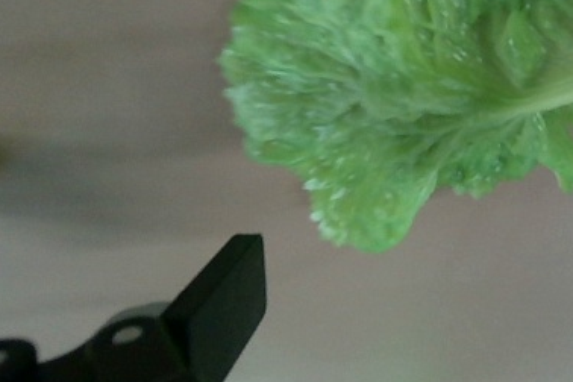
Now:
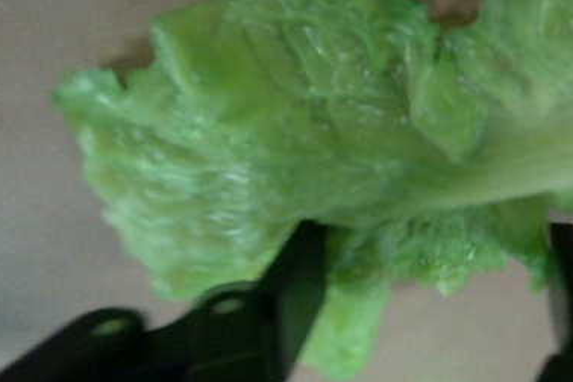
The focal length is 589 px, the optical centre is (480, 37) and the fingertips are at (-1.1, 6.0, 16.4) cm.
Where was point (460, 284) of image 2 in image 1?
[487, 190]
